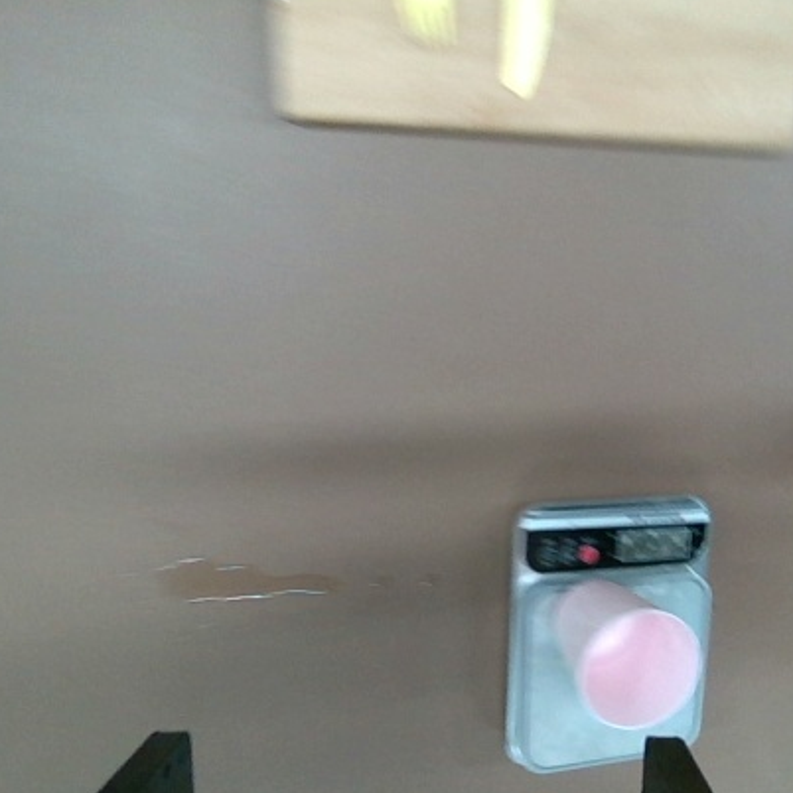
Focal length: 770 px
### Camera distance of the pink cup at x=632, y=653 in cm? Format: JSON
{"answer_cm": 45.0}

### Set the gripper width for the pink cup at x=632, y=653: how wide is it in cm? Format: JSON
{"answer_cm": 9.7}

